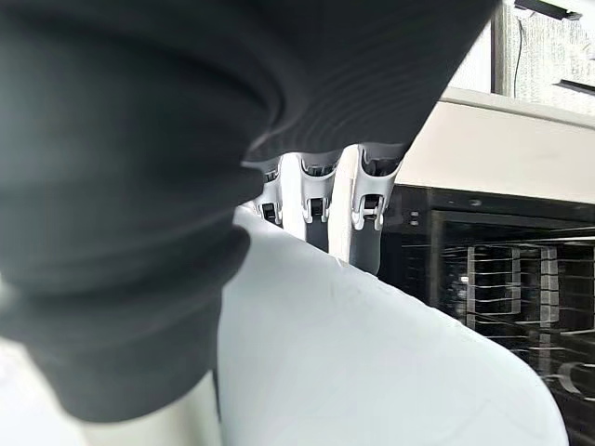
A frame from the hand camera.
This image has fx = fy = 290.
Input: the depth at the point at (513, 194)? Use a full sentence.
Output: The distance between the camera and the point at (513, 194) comes out to 373 mm.
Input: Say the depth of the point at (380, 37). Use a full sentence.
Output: In camera coordinates, the point at (380, 37) has a depth of 52 mm.
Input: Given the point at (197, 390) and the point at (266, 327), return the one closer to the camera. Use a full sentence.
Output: Of the point at (197, 390) and the point at (266, 327), the shallower in depth is the point at (197, 390).
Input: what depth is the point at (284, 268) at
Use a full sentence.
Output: The depth of the point at (284, 268) is 109 mm.
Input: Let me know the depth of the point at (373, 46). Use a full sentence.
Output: The camera sees the point at (373, 46) at a depth of 52 mm.
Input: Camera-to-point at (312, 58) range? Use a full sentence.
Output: Seen from the camera, the point at (312, 58) lies at a depth of 51 mm.
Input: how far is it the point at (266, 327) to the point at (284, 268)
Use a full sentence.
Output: The straight-line distance between the point at (266, 327) and the point at (284, 268) is 29 mm.
